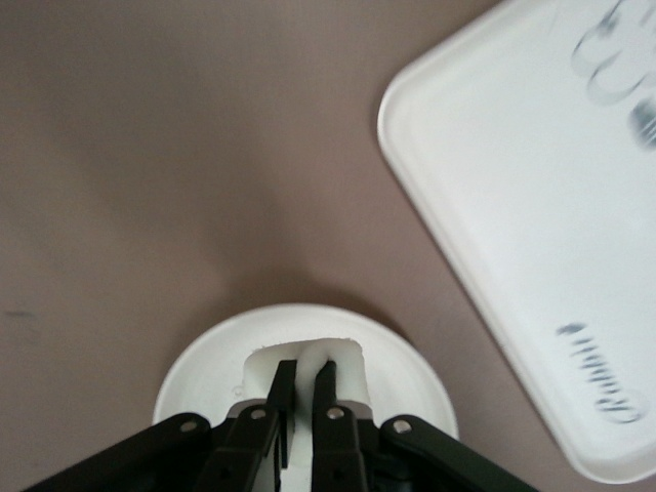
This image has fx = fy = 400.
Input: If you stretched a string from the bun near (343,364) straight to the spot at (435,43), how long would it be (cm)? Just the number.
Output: 18.5
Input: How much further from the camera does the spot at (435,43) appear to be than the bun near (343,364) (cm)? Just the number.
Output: 7.0
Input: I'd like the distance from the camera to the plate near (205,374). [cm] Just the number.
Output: 25.6
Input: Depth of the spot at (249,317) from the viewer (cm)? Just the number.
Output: 24.5
